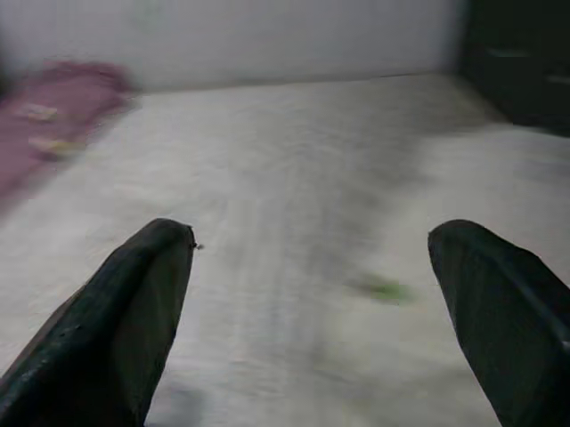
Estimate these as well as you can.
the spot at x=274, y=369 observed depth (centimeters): 46.6
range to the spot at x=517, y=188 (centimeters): 45.6
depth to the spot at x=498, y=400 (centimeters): 7.5
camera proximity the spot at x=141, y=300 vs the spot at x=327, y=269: spot at x=141, y=300
